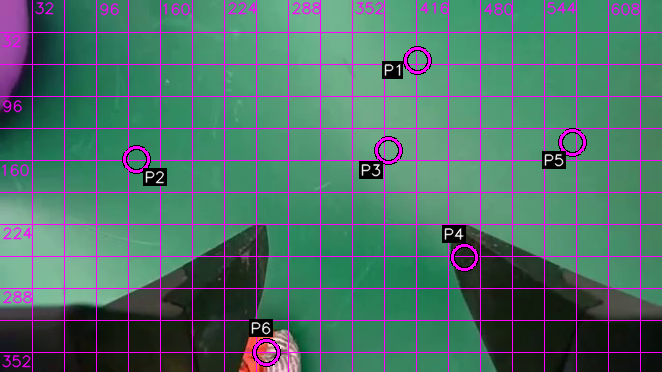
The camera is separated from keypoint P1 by sixteen centimetres.
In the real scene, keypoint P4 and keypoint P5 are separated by nine centimetres, point to point.
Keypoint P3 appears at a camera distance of sixteen centimetres.
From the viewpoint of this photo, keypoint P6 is thirteen centimetres away.
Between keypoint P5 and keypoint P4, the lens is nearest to keypoint P4.
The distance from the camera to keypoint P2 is seventeen centimetres.
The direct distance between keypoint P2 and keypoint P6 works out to eleven centimetres.
